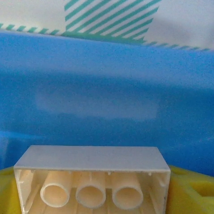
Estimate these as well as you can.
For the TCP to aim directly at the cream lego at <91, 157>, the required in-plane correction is 0.0cm left and 1.5cm up.
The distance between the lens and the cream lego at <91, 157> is 8.3cm.
